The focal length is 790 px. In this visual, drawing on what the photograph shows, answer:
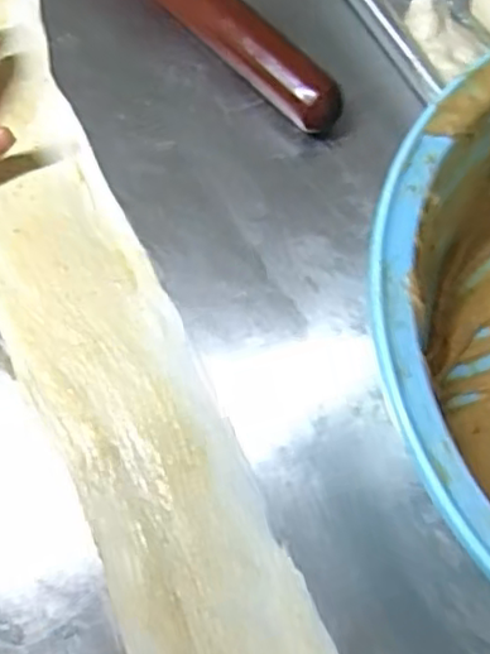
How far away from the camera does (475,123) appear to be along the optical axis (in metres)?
0.411

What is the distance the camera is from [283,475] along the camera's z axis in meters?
0.473

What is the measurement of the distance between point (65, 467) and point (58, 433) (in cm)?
2.0

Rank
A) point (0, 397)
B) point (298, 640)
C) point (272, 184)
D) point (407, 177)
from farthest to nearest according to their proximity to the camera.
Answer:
point (272, 184) → point (0, 397) → point (298, 640) → point (407, 177)

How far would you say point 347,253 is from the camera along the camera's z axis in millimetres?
527

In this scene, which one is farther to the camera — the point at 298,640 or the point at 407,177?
the point at 298,640

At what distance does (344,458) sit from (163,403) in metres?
0.113

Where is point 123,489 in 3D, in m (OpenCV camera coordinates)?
(-0.070, 0.093, 0.467)

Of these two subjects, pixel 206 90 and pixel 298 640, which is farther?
pixel 206 90

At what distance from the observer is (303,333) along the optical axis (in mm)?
503

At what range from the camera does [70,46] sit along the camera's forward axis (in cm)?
56.8

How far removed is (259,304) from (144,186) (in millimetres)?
115

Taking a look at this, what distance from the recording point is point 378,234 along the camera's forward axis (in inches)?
14.70

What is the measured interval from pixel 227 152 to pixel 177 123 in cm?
4.2

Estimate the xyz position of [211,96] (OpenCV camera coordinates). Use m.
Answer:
(-0.024, -0.166, 0.562)

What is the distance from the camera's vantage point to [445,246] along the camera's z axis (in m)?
0.487

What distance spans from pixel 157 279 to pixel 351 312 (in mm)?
127

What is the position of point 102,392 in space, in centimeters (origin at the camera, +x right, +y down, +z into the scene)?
(-8.5, 3.9, 48.6)

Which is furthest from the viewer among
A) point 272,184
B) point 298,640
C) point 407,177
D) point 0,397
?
point 272,184

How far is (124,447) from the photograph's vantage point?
1.558ft

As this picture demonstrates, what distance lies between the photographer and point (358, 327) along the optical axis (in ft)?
1.662

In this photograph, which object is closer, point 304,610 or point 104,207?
point 304,610

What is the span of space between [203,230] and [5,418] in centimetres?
16.9
